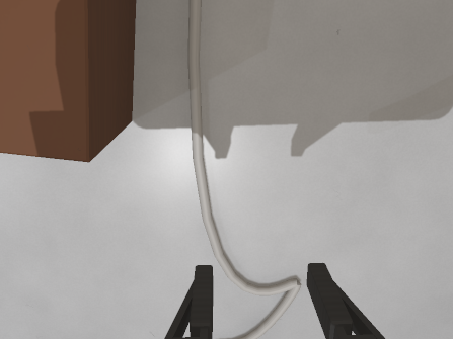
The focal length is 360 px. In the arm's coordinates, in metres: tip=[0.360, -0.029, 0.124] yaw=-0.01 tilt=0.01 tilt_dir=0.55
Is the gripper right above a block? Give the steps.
Block: pixel (43, 68)
Going straight down, the gripper lands at: (243, 188)
Gap right in the image ≈ -0.054 m
Gap up in the image ≈ 0.056 m
Image right, in the arm's axes = (cos(yaw), sin(yaw)) = (cos(-0.01), sin(-0.01)) = (1.000, -0.010)
Image up, in the arm's axes = (-sin(yaw), cos(yaw)) = (0.010, 1.000)
Move = gap right × image right + gap up × image up = -0.054 × (1.000, -0.010) + 0.056 × (0.010, 1.000) = (-0.053, 0.057) m
Goal = tip + move = (0.360, -0.029) + (-0.053, 0.057) = (0.307, 0.028) m
Distance to move = √((-0.053)² + 0.057²) = 0.078 m
Lined up (within 0.02 m)? 0.078 ≥ 0.02, so no
